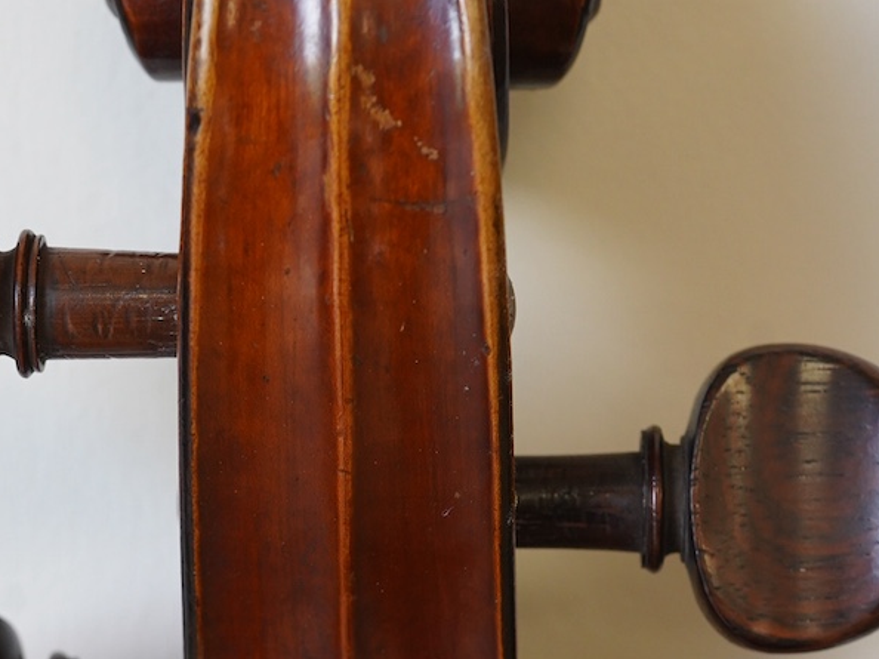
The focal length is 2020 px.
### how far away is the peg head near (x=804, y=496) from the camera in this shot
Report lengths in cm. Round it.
Depth: 26 cm.

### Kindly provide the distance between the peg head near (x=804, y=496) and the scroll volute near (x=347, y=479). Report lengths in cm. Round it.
Best guess: 6 cm.

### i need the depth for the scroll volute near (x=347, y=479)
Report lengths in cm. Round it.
The scroll volute near (x=347, y=479) sits about 24 cm away.

